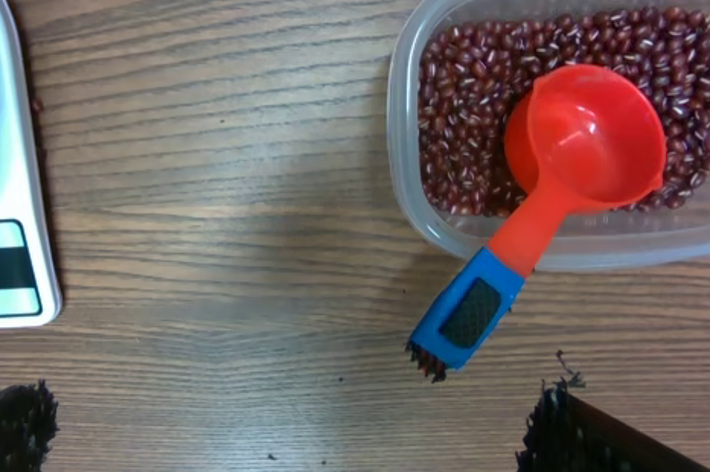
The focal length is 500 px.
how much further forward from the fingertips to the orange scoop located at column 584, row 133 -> About 15.0 cm, forward only.
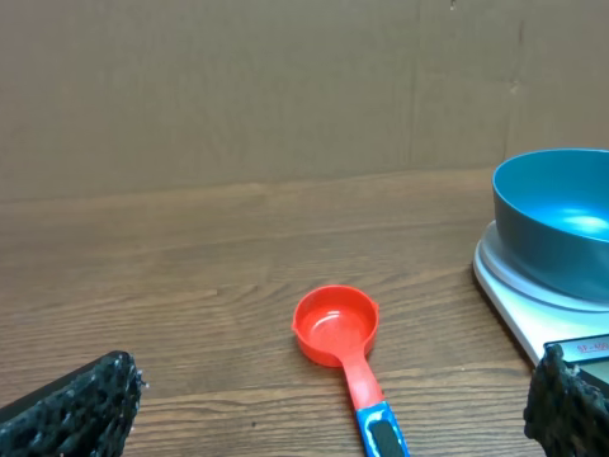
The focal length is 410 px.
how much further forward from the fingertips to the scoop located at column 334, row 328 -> About 18.5 cm, forward only.
